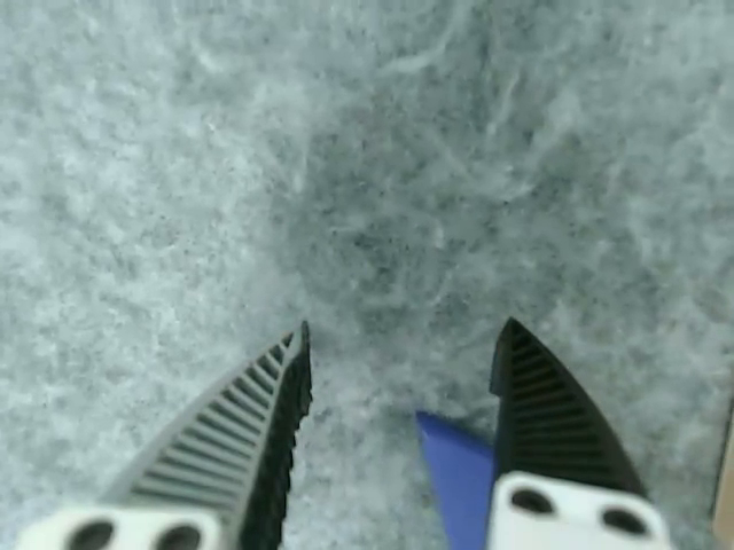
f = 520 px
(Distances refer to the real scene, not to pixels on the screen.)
Question: Work out how far the spot at <376, 490> is from the spot at <587, 62>.
Answer: 11.8 cm

Question: Along the viewing direction, how far away is the spot at <477, 424>?
Answer: 13.6 cm

Question: What is the distance between the camera and the spot at <398, 201>?
Answer: 12.2 cm

Question: How far are the spot at <398, 201> and the spot at <295, 336> from each other?
Answer: 4.0 cm

Question: In this picture, how far from the camera is the spot at <68, 402>?
Answer: 13.3 cm

Question: How far is the spot at <273, 284> from where the picture was taken?
Answer: 12.6 cm

Question: closest to cam between the spot at <376, 490> and the spot at <587, 62>?
Answer: The spot at <587, 62>

